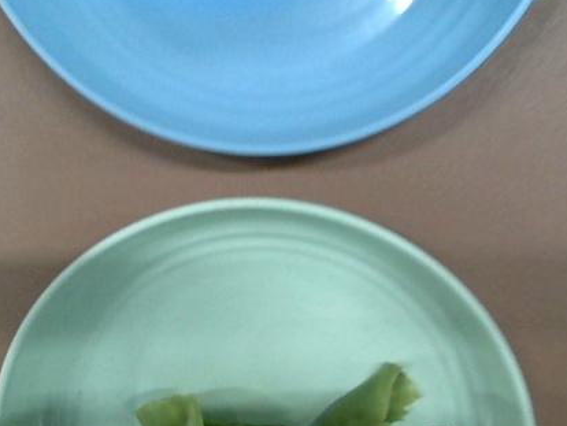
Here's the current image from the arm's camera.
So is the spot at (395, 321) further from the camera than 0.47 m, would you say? no
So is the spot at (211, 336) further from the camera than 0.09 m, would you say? yes
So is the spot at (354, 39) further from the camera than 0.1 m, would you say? yes
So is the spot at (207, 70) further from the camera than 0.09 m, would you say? yes
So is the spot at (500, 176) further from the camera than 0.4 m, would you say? no
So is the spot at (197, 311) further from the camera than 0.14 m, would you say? yes
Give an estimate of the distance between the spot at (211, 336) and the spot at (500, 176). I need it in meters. About 0.12 m, straight-line.
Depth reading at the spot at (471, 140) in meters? Its depth is about 0.19 m.
